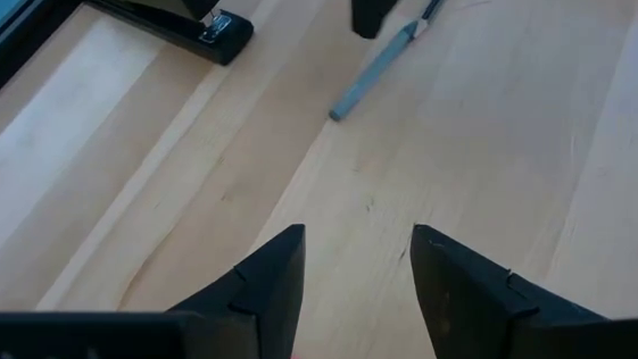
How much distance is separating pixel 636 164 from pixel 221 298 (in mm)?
219

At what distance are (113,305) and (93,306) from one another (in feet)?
0.036

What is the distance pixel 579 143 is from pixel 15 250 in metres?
0.325

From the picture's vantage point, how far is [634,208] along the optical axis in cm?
17.7

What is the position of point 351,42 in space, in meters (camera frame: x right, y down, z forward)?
(0.022, -0.091, 0.243)

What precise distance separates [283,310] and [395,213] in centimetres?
12.7

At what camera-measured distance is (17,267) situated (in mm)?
213

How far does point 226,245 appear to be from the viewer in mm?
201

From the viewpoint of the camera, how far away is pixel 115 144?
0.237 metres

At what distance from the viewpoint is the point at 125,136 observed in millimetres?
238

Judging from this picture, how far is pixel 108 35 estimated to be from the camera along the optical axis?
278mm

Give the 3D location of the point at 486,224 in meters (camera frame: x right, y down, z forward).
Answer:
(0.085, 0.023, 0.185)

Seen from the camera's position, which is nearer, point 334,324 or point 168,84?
point 334,324

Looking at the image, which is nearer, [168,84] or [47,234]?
[47,234]

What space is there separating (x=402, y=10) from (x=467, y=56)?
57 millimetres

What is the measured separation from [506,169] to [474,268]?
0.139m

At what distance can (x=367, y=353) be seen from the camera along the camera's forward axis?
6.71 inches

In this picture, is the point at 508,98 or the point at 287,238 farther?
the point at 508,98

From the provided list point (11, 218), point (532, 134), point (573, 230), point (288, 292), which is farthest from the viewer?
point (11, 218)

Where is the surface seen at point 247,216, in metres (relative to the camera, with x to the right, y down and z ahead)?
(-0.040, 0.021, 0.206)

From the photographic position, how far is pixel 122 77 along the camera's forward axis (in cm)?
26.0

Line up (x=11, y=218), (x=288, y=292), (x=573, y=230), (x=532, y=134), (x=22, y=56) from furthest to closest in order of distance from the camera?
(x=22, y=56) → (x=11, y=218) → (x=532, y=134) → (x=573, y=230) → (x=288, y=292)

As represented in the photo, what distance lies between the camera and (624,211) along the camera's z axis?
0.176 meters
